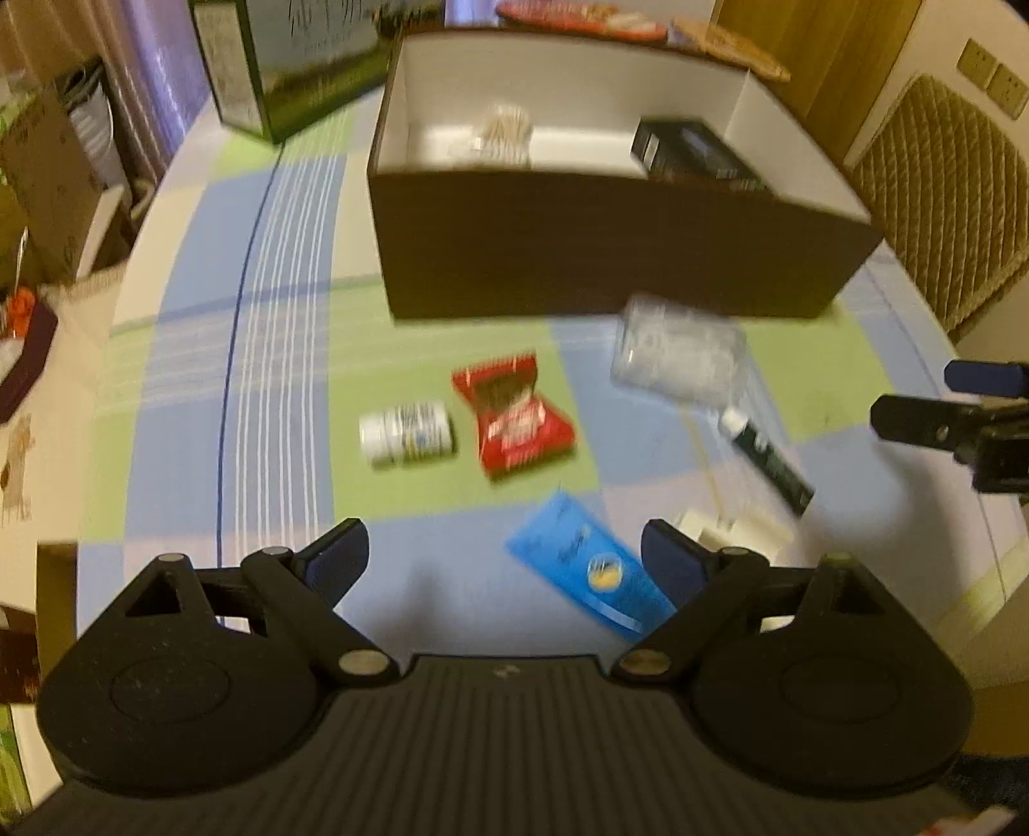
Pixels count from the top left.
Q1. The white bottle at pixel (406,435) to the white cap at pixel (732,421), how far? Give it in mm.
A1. 192 millimetres

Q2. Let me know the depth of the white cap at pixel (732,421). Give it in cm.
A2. 26.5 centimetres

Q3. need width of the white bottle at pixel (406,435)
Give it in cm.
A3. 3.2 centimetres

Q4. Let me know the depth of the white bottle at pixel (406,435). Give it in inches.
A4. 9.5 inches

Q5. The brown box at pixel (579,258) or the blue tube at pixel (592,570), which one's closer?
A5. the blue tube

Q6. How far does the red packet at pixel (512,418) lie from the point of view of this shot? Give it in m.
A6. 0.238 metres

